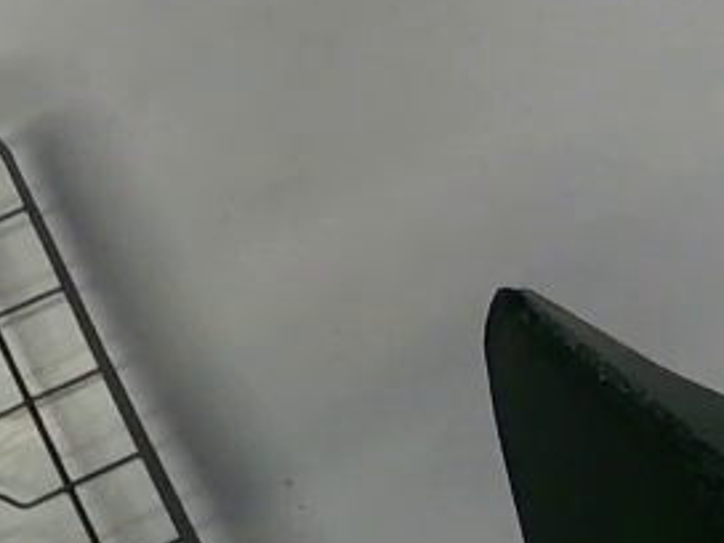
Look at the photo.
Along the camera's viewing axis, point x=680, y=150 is 47 cm out.
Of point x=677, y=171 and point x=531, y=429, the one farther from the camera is point x=677, y=171.
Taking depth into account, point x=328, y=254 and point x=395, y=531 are 11 cm apart.
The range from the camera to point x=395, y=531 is 43 cm.
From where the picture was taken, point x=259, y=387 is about 43 cm away.
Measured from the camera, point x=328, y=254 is 44 cm away.
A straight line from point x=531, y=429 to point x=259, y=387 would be 30 cm long.
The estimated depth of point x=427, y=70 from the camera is 45 cm.
